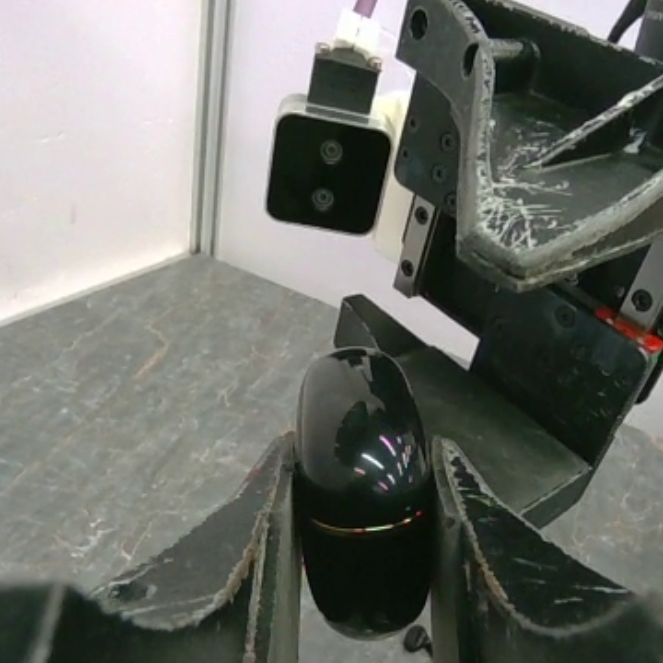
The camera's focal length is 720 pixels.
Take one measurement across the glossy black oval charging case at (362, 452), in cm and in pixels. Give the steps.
True size ≈ 5.3 cm
Edges: (357, 346), (372, 635)
Size in pixels = sqrt((372 - 357)^2 + (635 - 346)^2) = 289 px
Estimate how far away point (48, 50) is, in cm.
71.7
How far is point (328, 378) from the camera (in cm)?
13.4
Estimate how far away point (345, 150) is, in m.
0.242
